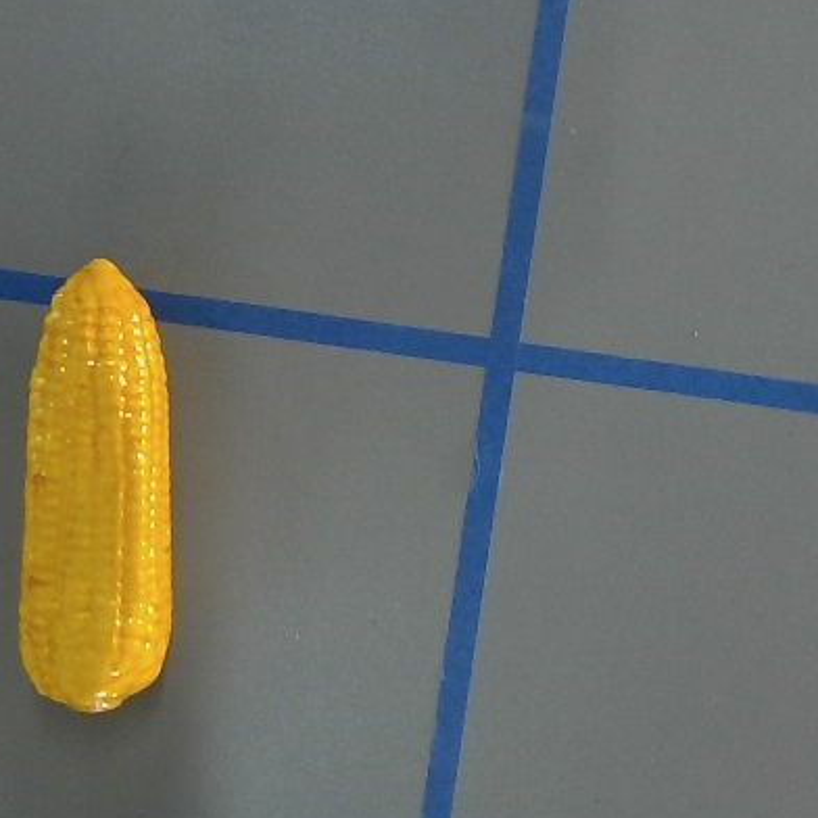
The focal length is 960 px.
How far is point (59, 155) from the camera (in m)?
0.321
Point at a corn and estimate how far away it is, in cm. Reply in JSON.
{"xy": [94, 612], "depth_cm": 28.3}
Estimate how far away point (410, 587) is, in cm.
32.6
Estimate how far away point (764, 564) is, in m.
0.328
